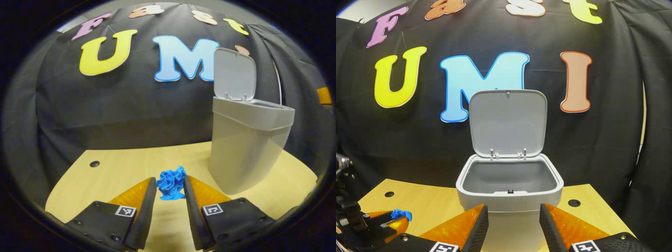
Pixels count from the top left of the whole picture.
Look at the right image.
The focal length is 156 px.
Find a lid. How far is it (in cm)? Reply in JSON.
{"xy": [507, 121], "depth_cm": 37.4}
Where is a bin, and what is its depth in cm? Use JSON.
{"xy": [509, 223], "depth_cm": 25.5}
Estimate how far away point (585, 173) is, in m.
0.664
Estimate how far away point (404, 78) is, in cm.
47.6
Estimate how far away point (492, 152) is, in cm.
40.4
